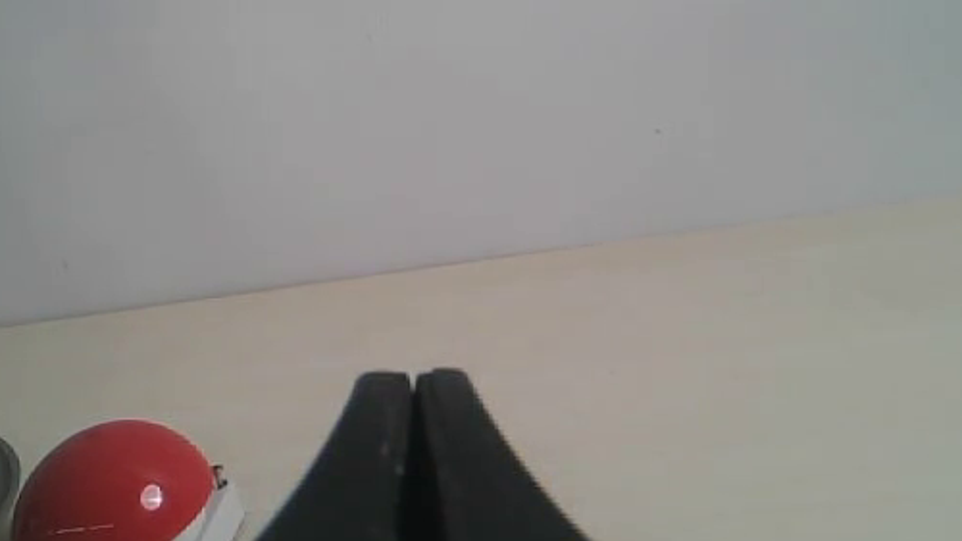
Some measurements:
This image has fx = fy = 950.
**How far must the end effector travel sideways and vertically to aim directly at the red button @ column 126, row 484?
a. left by 11.8 cm; down by 19.4 cm
b. right by 11.8 cm; up by 19.4 cm
c. left by 11.8 cm; up by 19.4 cm
d. right by 11.8 cm; down by 19.4 cm**
a

**Along the gripper's pointing direction, how far is the fingertip plane from the red button @ column 126, row 484?
a. 24.0 cm
b. 12.3 cm**
a

